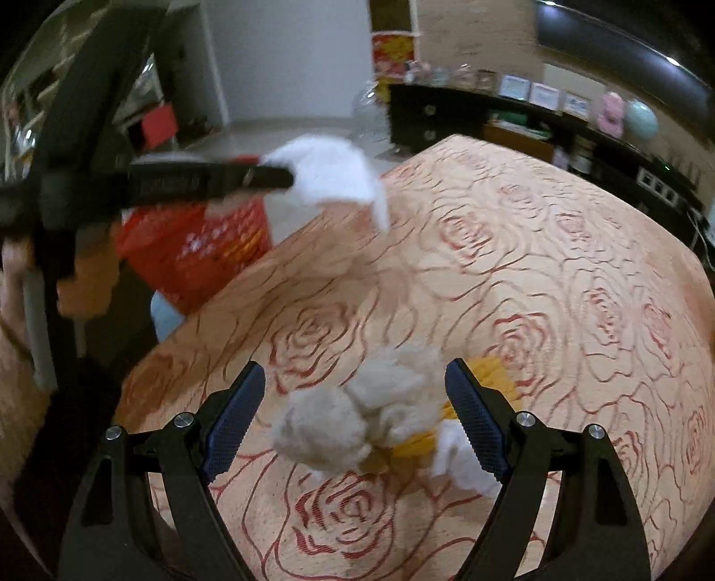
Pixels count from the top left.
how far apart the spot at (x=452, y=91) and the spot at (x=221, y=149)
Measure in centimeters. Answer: Roughly 212.1 centimeters.
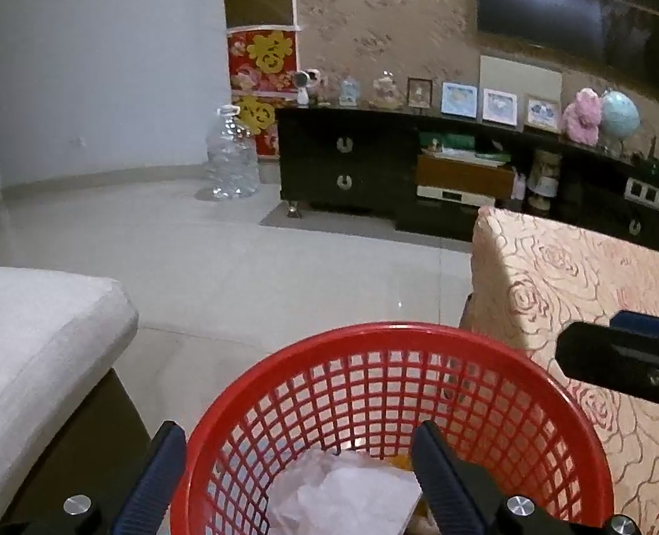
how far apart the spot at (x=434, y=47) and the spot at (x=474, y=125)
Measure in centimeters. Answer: Roughly 54.1 centimeters.
